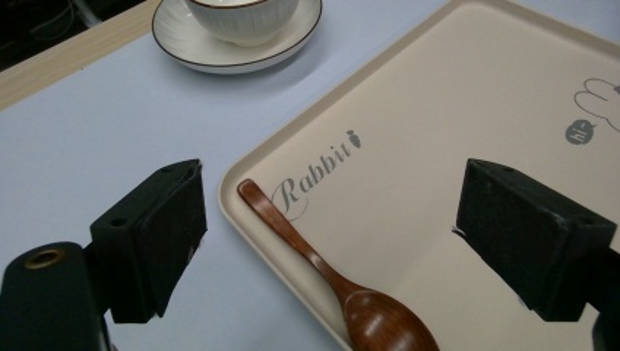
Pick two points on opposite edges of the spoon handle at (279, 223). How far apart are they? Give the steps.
Physical size ≈ 11.5 cm
Edges: (239, 184), (349, 293)
Apparent size = √((349 - 239)² + (293 - 184)²) = 155 px
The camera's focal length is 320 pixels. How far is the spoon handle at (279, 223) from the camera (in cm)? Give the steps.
Distance = focal length × physical size / apparent size = 320 × 11.5 / 155 = 23.7 cm
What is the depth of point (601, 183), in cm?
24.4
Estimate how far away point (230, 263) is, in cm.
22.7
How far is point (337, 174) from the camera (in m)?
0.257
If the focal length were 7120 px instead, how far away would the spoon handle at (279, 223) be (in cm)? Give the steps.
Distance = focal length × physical size / apparent size = 7120 × 11.5 / 155 = 528.3 cm
